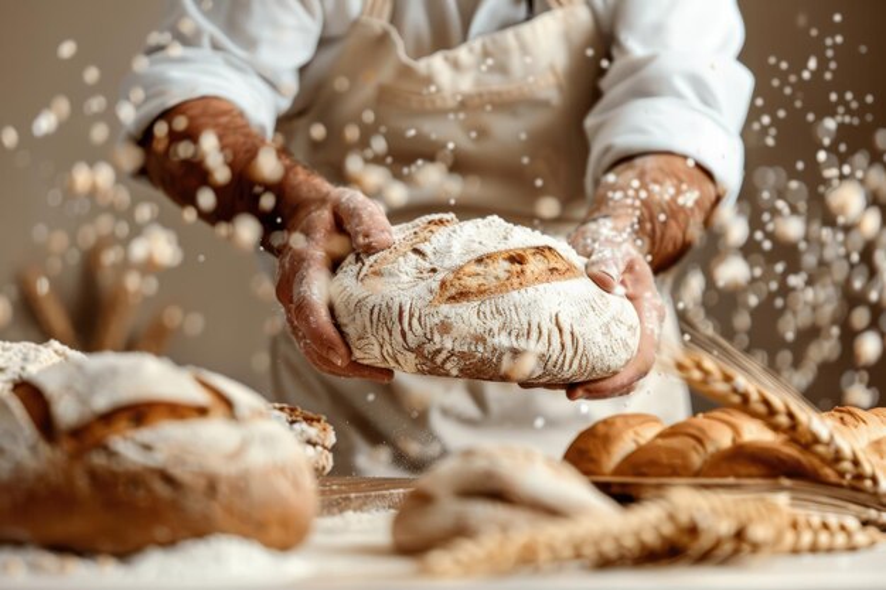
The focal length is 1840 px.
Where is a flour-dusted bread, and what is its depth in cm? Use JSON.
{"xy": [481, 306], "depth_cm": 140.8}
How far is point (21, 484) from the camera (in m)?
1.05
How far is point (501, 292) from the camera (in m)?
1.41
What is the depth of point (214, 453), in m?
1.06
